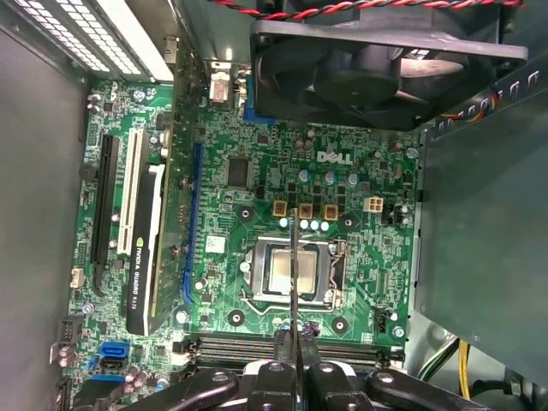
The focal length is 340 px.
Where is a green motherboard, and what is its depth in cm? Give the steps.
Location: (236, 179)
Endpoints: (76, 239), (410, 266)
Span in the image = √((410 − 76)² + (266 − 239)²) = 335 px
Real span ≈ 24.3 cm
Depth = focal length × real span / span in the image = 340 × 24.3 / 335 = 24.7 cm
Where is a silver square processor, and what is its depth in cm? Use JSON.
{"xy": [280, 257], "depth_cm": 24.1}
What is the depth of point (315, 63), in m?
0.15
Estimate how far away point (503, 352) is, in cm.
16.2
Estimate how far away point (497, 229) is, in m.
0.17
